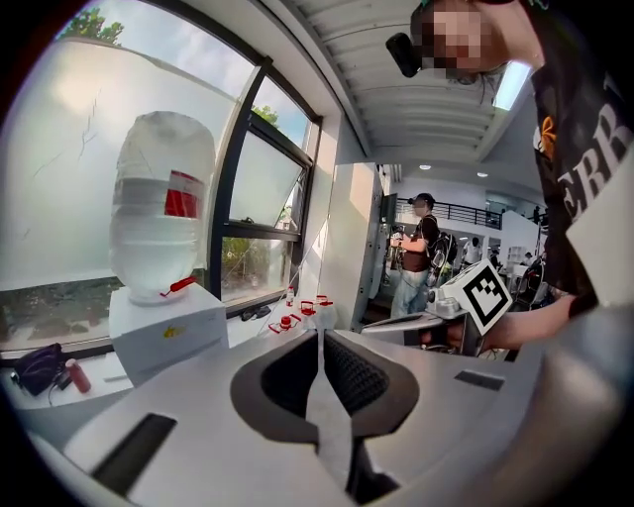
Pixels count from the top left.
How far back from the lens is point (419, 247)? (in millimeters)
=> It's 1251 mm away.
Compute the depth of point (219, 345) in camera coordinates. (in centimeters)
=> Approximately 36.5 cm.
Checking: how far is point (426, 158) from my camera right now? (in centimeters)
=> Point (426, 158) sits about 188.0 cm away.
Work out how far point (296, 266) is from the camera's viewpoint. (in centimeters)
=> 167.5 cm.
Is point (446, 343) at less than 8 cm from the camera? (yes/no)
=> No.
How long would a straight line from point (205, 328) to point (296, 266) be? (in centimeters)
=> 136.1 cm
